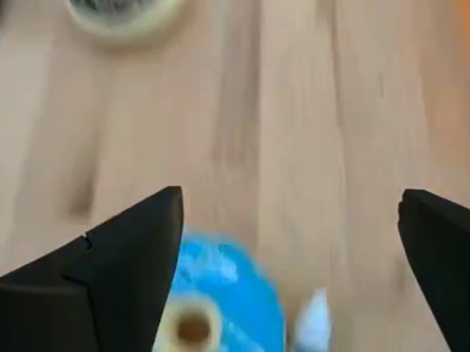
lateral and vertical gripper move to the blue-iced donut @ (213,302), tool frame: 27 mm to the left / 73 mm down
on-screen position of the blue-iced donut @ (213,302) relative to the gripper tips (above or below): below
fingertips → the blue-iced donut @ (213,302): 86 mm
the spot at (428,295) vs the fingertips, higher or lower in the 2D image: lower
